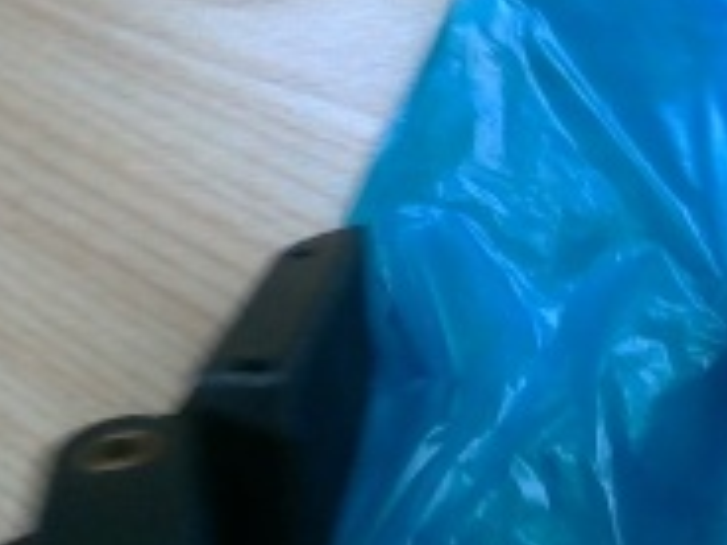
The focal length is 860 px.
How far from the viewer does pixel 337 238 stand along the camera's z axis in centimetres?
9.3

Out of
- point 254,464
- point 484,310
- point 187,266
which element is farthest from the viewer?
point 187,266

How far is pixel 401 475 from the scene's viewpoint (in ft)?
0.298

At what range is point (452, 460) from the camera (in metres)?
0.090

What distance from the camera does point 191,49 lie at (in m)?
0.125

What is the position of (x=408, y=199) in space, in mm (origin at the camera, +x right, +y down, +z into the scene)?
(5, -8, 98)

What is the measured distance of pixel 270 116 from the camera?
121 mm

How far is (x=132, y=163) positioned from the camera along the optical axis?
12.2 cm

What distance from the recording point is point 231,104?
122 millimetres

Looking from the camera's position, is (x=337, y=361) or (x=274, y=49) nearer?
(x=337, y=361)

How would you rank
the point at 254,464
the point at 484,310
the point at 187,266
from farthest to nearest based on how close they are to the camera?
the point at 187,266 > the point at 484,310 > the point at 254,464

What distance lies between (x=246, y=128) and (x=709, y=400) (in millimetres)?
70

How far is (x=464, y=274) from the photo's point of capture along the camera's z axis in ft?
0.310

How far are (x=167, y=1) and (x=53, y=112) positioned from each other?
0.073ft

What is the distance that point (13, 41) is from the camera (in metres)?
0.129

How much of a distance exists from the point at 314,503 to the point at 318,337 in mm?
14

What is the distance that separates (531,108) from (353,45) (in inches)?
1.33

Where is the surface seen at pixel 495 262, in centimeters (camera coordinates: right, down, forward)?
(1.5, -0.1, 9.4)

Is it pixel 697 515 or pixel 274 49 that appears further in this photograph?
pixel 274 49

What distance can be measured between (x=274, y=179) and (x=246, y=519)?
57 mm

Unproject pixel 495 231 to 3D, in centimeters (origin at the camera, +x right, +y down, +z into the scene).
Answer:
(1.5, -0.5, 9.5)

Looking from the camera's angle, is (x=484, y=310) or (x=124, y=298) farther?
(x=124, y=298)

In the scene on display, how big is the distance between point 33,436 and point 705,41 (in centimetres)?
9.6
